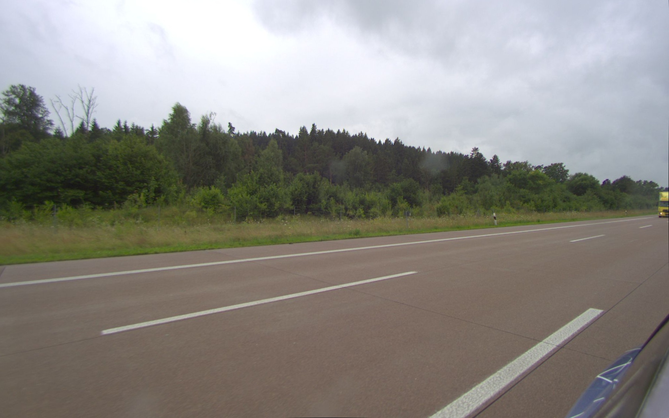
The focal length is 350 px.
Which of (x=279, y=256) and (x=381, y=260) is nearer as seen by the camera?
(x=381, y=260)

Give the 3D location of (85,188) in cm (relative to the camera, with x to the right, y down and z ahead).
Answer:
(-2238, -142, 3164)

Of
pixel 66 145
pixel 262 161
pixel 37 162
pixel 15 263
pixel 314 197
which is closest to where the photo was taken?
pixel 15 263

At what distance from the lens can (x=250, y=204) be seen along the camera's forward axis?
30.4 meters

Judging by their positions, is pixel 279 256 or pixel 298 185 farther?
pixel 298 185

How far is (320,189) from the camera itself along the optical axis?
125ft

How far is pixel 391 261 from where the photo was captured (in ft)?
30.6

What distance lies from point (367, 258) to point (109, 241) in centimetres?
1054

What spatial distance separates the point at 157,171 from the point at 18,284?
29.4 metres

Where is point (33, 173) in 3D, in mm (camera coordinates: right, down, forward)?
(-23426, -2365, 27292)

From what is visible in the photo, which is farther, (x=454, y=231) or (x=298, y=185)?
(x=298, y=185)

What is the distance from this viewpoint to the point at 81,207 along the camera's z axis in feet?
92.6

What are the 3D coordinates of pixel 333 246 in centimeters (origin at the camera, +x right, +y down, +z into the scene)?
(11, 144, 1248)

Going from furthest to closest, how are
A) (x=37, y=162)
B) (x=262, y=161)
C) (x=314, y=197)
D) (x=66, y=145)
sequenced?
1. (x=262, y=161)
2. (x=314, y=197)
3. (x=66, y=145)
4. (x=37, y=162)

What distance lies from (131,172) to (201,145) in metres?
14.4

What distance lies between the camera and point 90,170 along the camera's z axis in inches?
1172

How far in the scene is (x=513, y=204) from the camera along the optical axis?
245 ft

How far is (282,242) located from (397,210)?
33.2 m

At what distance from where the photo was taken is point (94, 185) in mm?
32453

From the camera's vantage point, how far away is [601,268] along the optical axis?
8440 mm

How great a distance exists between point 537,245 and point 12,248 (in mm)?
18602

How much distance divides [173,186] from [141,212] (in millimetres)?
5321

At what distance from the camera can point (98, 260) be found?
904cm
